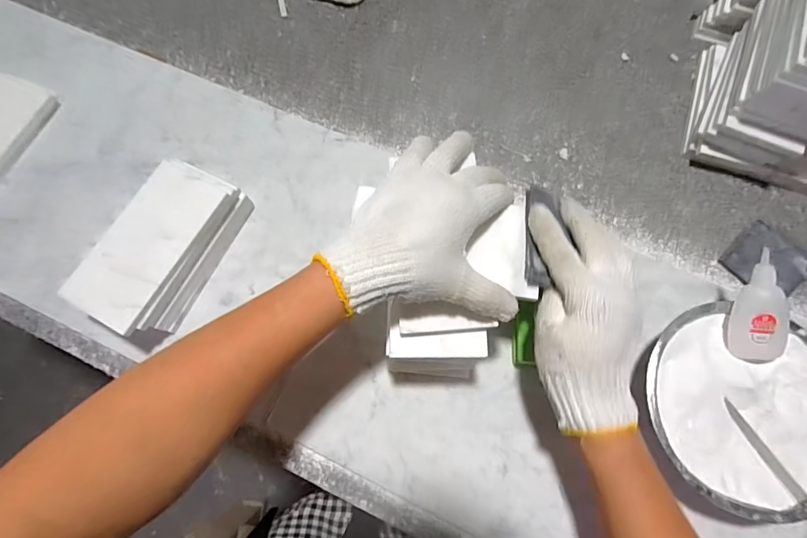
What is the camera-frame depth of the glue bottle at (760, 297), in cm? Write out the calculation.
Edge pixels: (769, 248), (746, 361)
Physical size parallel to the image plane ≈ 9.8 cm
Size in pixels = √((769 - 746)² + (361 - 248)²) = 115 px
Focal length ≈ 440 px
Distance = focal length × physical size / size in pixels = 440 × 9.8 / 115 = 37.5 cm
